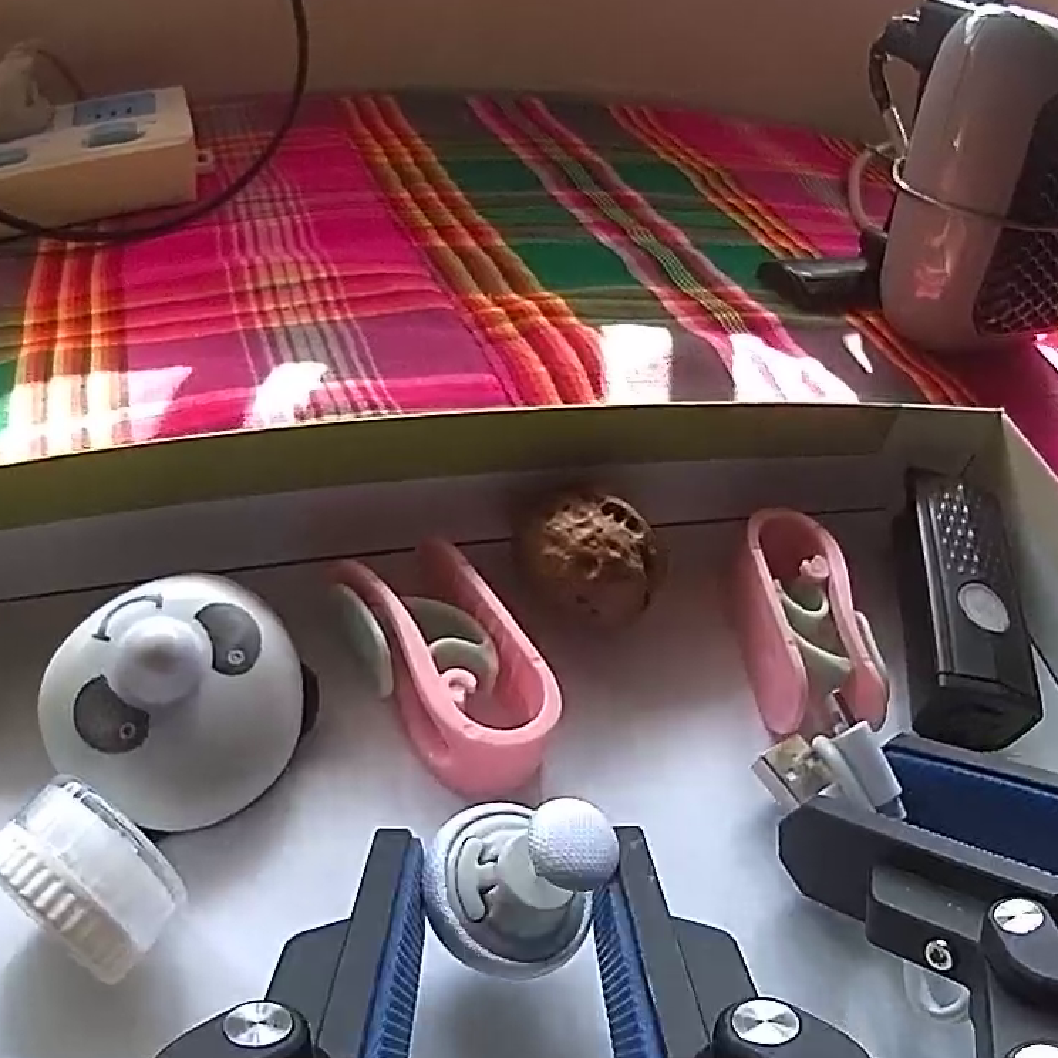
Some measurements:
1. Would sliding the brown nut near x=592, y=549 a little leftward in the image bring it nearer to the panda dome?
yes
2. After a 180-degree roll of the camera about its lens axis, is the white cap near x=80, y=898 pictured to the right or left of the brown nut near x=592, y=549?
right
3. Which of the white cap near x=80, y=898 or the brown nut near x=592, y=549 could a straight wire from the camera reach using the shorter length?
the white cap
4. Scanning the photo from top to bottom, which of the panda dome or the white cap near x=80, y=898 would you reach first?
the panda dome
